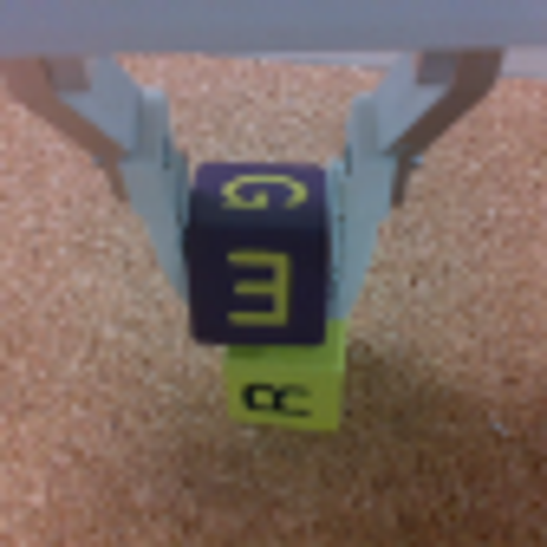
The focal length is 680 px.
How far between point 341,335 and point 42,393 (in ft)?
0.323

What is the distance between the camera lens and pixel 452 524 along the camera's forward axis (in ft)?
0.619

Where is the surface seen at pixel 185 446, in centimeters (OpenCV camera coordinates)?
(-2.9, 5.2, 20.7)

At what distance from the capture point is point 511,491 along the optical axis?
0.640ft

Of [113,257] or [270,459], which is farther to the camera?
[113,257]

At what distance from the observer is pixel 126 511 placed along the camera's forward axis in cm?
19.3

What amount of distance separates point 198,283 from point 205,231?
18 mm

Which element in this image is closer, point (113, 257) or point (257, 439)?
point (257, 439)

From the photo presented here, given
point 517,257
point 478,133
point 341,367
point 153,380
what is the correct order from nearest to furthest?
point 341,367 → point 153,380 → point 517,257 → point 478,133

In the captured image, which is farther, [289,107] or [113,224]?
[289,107]

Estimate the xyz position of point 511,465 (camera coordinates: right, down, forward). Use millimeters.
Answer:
(67, 56, 201)

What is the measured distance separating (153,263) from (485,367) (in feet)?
0.411

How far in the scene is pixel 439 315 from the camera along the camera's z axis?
24.0 centimetres

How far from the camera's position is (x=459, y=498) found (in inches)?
7.64

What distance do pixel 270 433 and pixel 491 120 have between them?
7.58 inches

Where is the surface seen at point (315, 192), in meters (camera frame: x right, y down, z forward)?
(0.010, -0.023, 0.192)

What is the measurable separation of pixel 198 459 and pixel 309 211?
0.265 feet

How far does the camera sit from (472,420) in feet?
0.692

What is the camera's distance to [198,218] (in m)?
0.184

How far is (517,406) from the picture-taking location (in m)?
0.214

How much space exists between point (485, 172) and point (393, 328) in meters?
0.098

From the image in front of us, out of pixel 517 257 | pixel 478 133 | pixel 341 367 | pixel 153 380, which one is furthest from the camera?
pixel 478 133

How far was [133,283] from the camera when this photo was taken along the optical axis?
0.830ft
